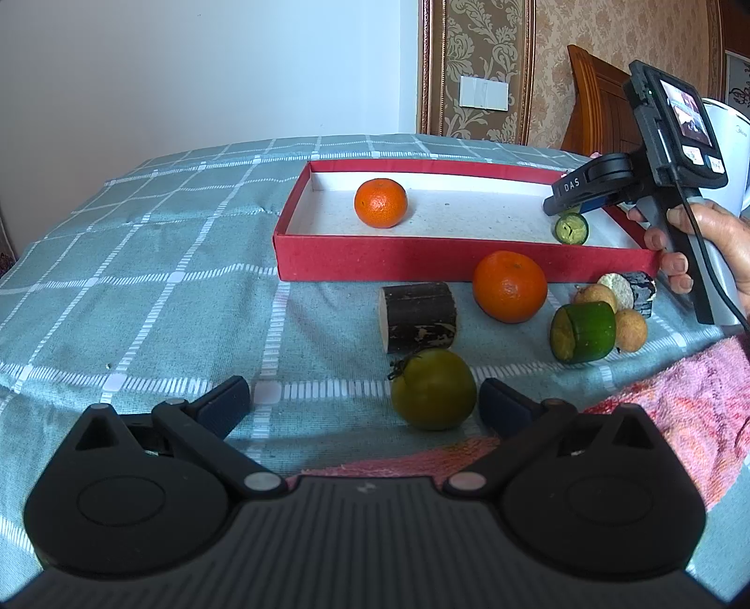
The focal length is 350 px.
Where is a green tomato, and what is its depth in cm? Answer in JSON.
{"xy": [433, 394], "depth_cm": 12.5}
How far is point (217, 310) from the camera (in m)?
0.20
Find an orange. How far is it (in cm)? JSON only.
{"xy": [509, 284], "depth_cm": 18.1}
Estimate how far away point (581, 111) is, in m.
0.91
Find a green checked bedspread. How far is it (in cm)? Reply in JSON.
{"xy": [154, 294], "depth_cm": 21.6}
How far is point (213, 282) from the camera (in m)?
0.23
